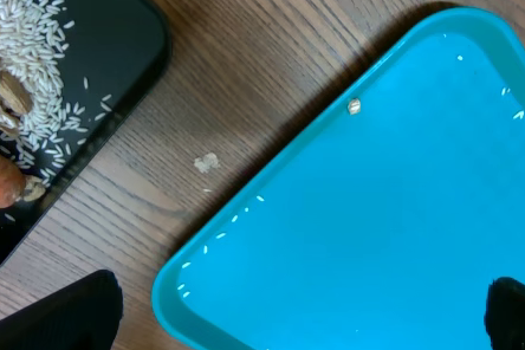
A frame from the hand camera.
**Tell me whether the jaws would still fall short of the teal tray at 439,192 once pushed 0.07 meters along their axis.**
yes

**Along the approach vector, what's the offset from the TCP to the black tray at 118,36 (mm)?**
145 millimeters

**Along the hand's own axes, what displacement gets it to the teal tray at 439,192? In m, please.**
right 0.098 meters, then down 0.075 meters, then forward 0.170 meters

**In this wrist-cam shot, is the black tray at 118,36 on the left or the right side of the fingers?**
left

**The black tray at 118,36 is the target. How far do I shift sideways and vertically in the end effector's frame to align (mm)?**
left 101 millimeters, then up 39 millimeters

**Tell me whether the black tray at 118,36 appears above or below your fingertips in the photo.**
above

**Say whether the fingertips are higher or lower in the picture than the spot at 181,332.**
higher

